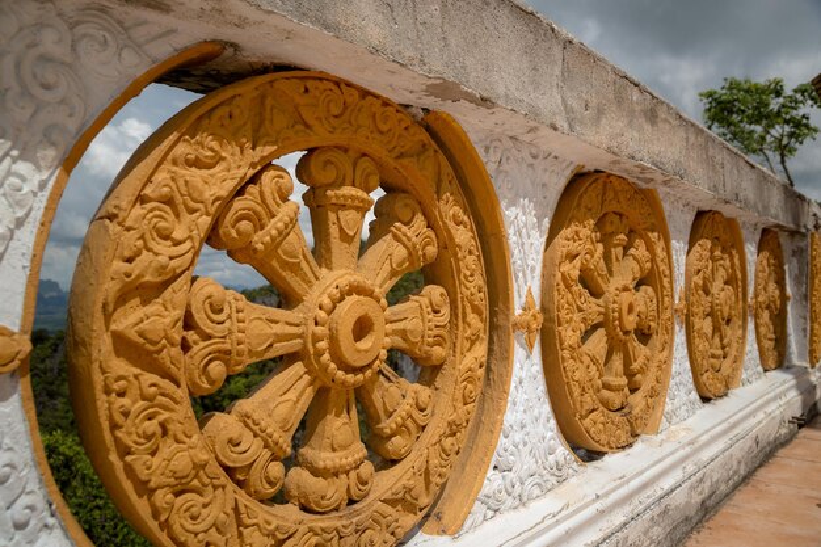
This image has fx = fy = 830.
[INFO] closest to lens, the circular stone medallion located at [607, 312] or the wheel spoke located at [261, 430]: The wheel spoke.
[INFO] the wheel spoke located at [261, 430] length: 21.5 cm.
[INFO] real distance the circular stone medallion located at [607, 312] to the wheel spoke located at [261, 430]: 105.2 cm.
